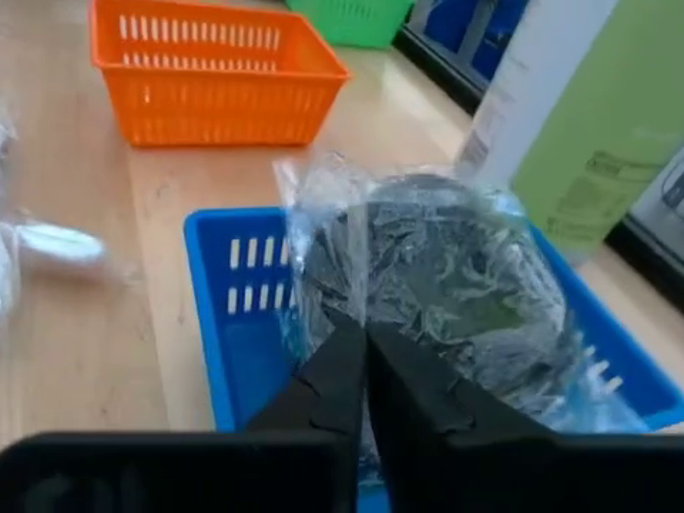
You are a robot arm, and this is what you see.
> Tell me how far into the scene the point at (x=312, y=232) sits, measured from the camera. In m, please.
0.155 m
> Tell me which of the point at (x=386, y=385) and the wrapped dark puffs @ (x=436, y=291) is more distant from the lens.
The wrapped dark puffs @ (x=436, y=291)
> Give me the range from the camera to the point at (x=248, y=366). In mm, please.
184 mm
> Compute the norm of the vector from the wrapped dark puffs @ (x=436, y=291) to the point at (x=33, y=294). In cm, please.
16.6 cm
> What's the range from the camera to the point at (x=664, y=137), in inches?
9.0 in
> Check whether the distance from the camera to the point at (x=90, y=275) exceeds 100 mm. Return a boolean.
True
